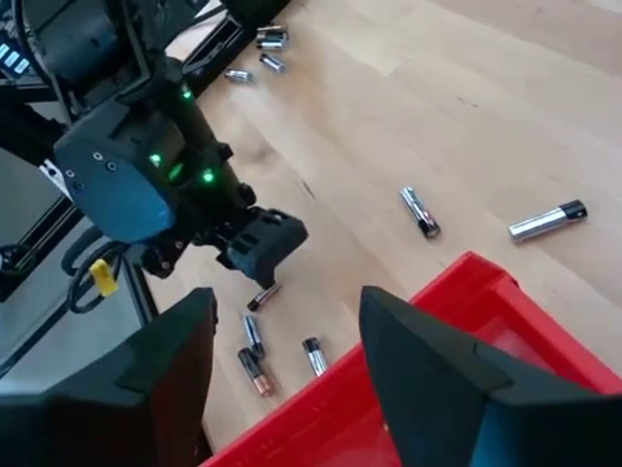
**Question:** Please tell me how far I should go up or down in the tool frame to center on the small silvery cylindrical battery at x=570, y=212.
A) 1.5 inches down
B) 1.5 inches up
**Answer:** A) 1.5 inches down

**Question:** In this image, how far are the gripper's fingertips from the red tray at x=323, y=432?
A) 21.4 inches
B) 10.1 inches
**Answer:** B) 10.1 inches

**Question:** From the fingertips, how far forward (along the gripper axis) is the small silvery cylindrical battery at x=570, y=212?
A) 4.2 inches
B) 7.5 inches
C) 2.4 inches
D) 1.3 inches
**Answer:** B) 7.5 inches

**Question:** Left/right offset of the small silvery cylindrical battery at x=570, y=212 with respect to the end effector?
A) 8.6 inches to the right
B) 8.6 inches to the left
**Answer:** A) 8.6 inches to the right

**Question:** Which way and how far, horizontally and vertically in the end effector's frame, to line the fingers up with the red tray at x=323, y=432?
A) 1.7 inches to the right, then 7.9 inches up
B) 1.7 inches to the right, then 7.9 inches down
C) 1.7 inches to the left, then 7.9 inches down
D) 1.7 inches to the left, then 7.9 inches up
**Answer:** B) 1.7 inches to the right, then 7.9 inches down

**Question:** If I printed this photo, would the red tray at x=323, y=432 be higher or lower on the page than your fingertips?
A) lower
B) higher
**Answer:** A) lower

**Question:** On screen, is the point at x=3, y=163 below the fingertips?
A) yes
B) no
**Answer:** B) no

